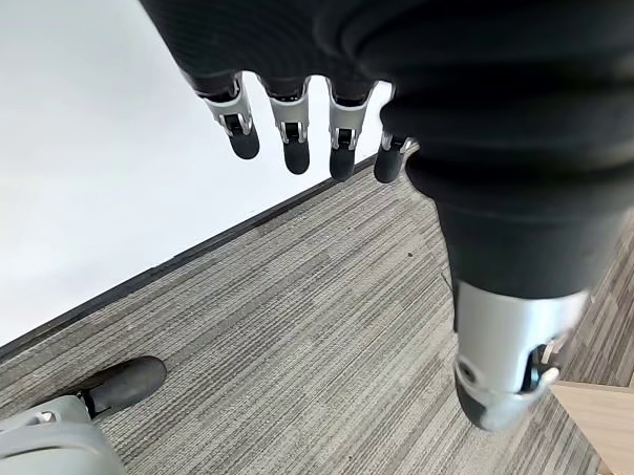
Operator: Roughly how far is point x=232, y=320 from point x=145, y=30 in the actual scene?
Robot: Taking depth into account, point x=232, y=320 and point x=145, y=30 are 44.1cm apart.
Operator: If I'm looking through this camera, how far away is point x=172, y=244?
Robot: The range from the camera to point x=172, y=244 is 49.5cm.
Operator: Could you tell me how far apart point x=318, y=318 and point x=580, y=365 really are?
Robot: The 3D distance between point x=318, y=318 and point x=580, y=365 comes to 101.4cm.
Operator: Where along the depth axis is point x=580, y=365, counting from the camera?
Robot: The camera sees point x=580, y=365 at a depth of 107.2cm.
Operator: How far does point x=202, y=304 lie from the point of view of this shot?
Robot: The distance between the lens and point x=202, y=304 is 56.7cm.
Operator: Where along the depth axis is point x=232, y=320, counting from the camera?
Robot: Point x=232, y=320 is at a depth of 57.8cm.
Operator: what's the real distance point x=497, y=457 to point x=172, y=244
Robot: The actual distance between point x=497, y=457 and point x=172, y=244 is close to 88.2cm.
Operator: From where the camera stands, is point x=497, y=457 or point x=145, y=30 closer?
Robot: Between point x=497, y=457 and point x=145, y=30, the one that comes first in depth is point x=145, y=30.
